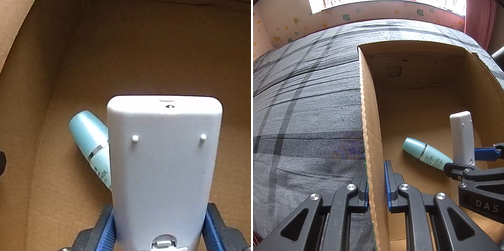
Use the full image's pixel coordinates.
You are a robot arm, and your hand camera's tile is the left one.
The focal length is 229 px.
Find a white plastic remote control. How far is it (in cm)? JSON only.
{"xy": [164, 190], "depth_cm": 9.2}
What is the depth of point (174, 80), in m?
0.165
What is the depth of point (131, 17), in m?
0.175
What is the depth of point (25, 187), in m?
0.162
